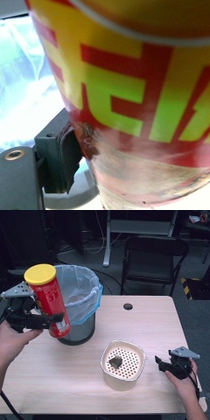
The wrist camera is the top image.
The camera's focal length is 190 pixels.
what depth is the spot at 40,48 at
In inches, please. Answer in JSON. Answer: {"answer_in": 13.1}
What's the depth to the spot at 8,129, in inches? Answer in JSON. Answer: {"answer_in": 13.7}
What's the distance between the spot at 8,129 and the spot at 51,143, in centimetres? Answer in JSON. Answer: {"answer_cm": 31.0}
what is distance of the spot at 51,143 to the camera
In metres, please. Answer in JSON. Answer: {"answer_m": 0.073}
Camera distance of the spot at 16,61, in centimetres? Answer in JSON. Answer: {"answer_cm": 33.0}
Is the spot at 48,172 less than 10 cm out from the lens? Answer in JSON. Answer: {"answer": true}
